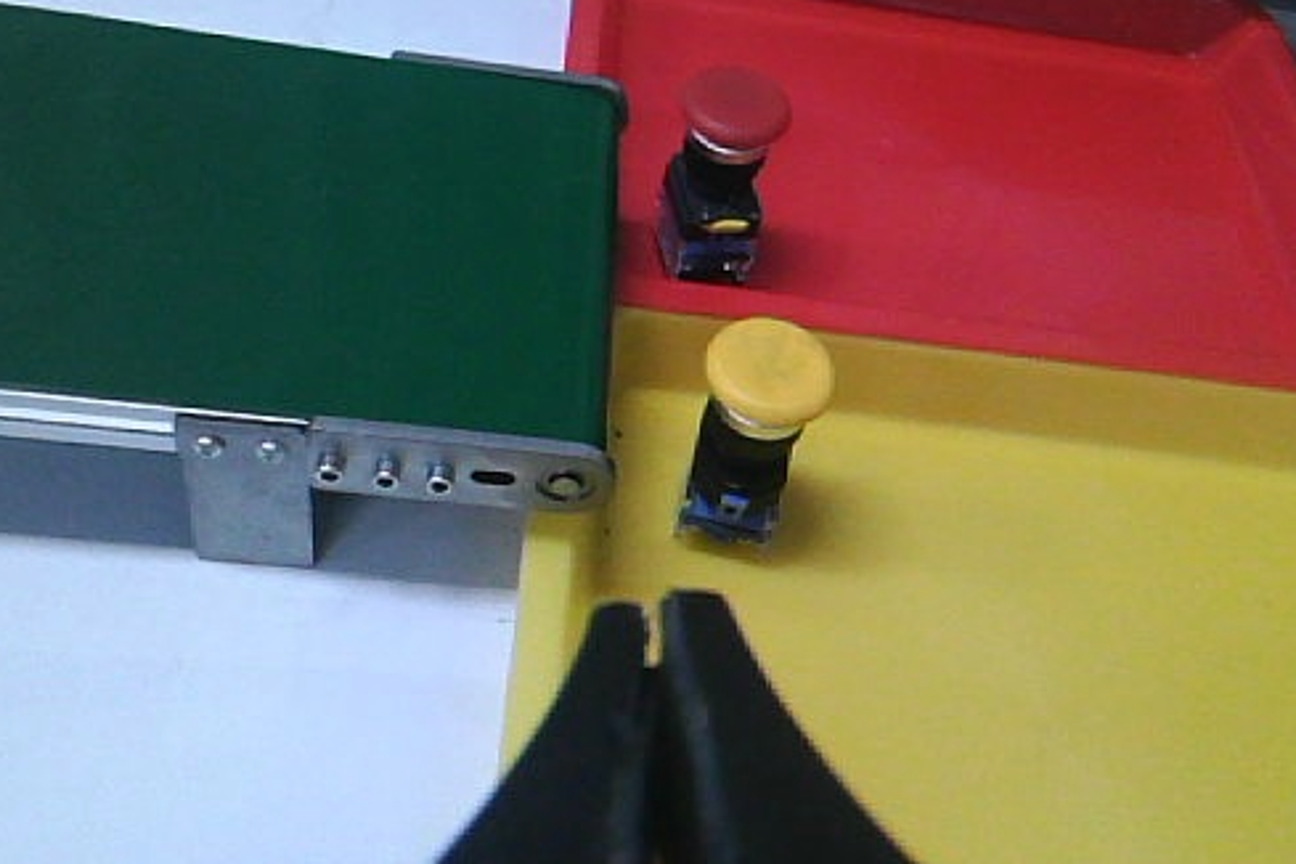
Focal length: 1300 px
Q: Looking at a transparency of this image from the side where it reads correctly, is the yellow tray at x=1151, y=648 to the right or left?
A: Right.
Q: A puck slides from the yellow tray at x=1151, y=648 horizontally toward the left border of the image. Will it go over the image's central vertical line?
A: Yes.
